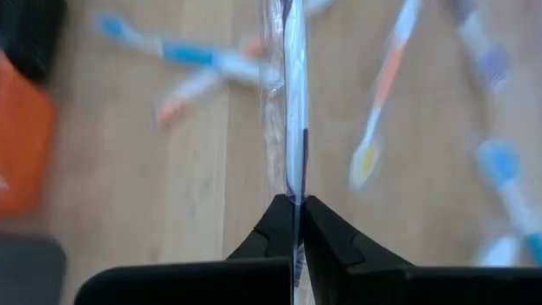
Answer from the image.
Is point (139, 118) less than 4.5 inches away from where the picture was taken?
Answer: no
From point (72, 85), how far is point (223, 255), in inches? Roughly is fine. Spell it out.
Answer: eight inches
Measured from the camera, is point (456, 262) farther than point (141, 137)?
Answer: no
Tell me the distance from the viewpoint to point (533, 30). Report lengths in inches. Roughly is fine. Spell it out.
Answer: nine inches
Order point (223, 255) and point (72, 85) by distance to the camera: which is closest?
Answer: point (223, 255)
